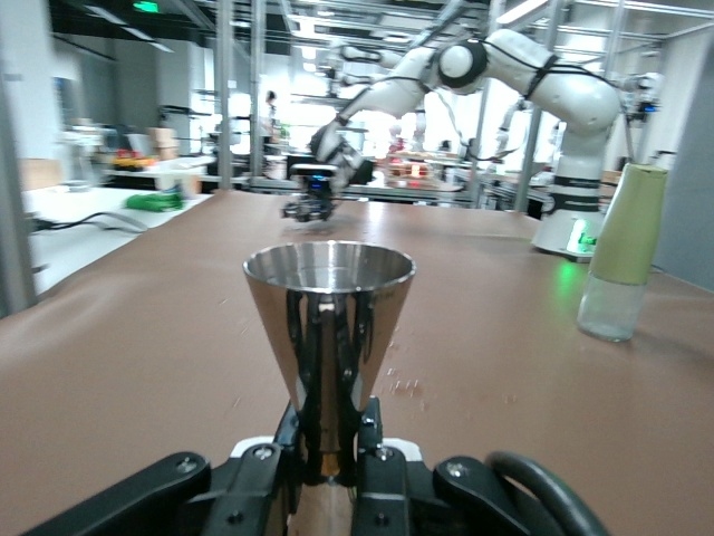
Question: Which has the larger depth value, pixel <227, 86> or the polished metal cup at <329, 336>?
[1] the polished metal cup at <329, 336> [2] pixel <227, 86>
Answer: 2

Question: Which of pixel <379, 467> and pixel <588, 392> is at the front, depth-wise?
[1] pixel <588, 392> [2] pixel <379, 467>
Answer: 2

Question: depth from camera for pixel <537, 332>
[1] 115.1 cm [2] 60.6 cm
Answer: 2

